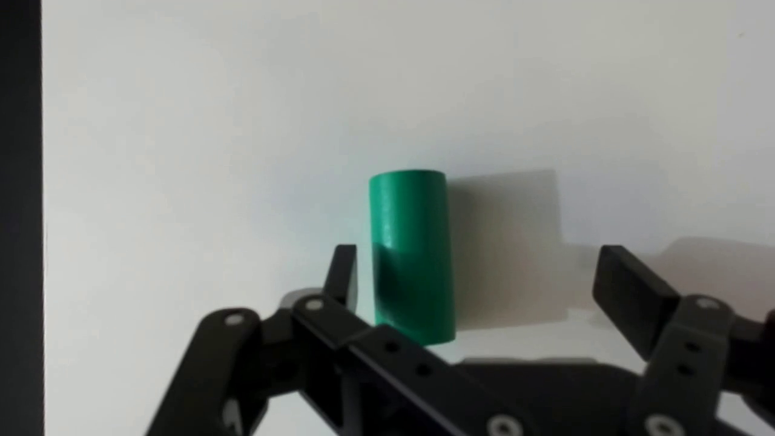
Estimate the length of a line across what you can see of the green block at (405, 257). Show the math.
Real span ≈ 2.8 cm
Endpoints: (372, 259), (452, 256)
Span in the image = √((452 − 372)² + (259 − 256)²) = 80 px
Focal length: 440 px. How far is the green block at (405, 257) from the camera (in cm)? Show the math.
Distance = focal length × real span / span in the image = 440 × 2.8 / 80 = 15.4 cm
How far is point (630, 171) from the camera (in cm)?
17.5
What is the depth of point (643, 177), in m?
0.175
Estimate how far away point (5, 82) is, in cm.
20.3
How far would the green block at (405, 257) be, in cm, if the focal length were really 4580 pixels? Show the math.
Distance = focal length × real span / span in the image = 4580 × 2.8 / 80 = 160.3 cm
